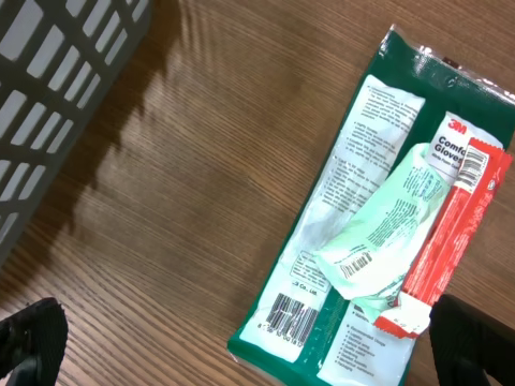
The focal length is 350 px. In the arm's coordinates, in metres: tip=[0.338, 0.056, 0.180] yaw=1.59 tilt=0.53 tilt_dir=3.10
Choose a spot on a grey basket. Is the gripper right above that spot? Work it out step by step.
Grey basket: at (15, 62)
Where the gripper would land: (239, 252)
Gap right in the picture ~ -0.112 m
Gap up in the picture ~ 0.101 m
Picture right, in the arm's axes = (cos(yaw), sin(yaw)) = (cos(1.59), sin(1.59)) = (-0.019, 1.000)
Picture up, in the arm's axes = (-sin(yaw), cos(yaw)) = (-1.000, -0.019)
Move = gap right * picture right + gap up * picture up = -0.112 * (-0.019, 1.000) + 0.101 * (-1.000, -0.019) = (-0.099, -0.114) m
New position = tip + move = (0.338, 0.056) + (-0.099, -0.114) = (0.239, -0.058) m
Length of the move = sqrt((-0.099)**2 + (-0.114)**2) = 0.151 m
Lined up (within 0.02 m)? 0.151 >= 0.02, so no
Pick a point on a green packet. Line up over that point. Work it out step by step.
Green packet: at (306, 338)
Where the gripper would land: (239, 252)
Gap right in the picture ~ 0.053 m
Gap up in the picture ~ -0.064 m
Picture right, in the arm's axes = (cos(yaw), sin(yaw)) = (cos(1.59), sin(1.59)) = (-0.019, 1.000)
Picture up, in the arm's axes = (-sin(yaw), cos(yaw)) = (-1.000, -0.019)
Move = gap right * picture right + gap up * picture up = 0.053 * (-0.019, 1.000) + (-0.064) * (-1.000, -0.019) = (0.063, 0.054) m
New position = tip + move = (0.338, 0.056) + (0.063, 0.054) = (0.401, 0.110) m
Length of the move = sqrt(0.063**2 + 0.054**2) = 0.083 m
Lined up already (within 0.02 m)? 0.083 >= 0.02, so no
